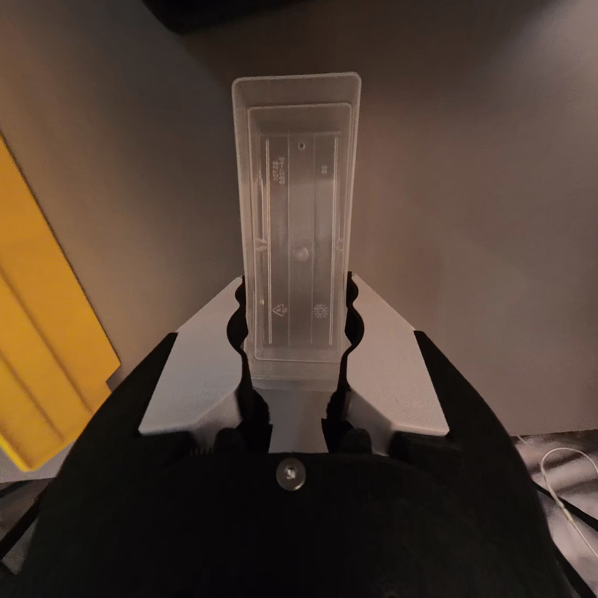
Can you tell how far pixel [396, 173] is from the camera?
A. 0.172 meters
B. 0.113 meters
A
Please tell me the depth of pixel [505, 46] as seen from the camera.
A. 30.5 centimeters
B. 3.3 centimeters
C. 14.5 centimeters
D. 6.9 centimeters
C
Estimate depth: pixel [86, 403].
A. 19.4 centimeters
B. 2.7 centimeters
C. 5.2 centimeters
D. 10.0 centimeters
A
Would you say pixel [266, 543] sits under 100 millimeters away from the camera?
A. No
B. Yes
B
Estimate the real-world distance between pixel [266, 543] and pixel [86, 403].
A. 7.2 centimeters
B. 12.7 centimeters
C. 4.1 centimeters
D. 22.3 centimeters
D
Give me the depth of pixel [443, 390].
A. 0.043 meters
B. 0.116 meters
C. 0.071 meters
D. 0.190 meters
C
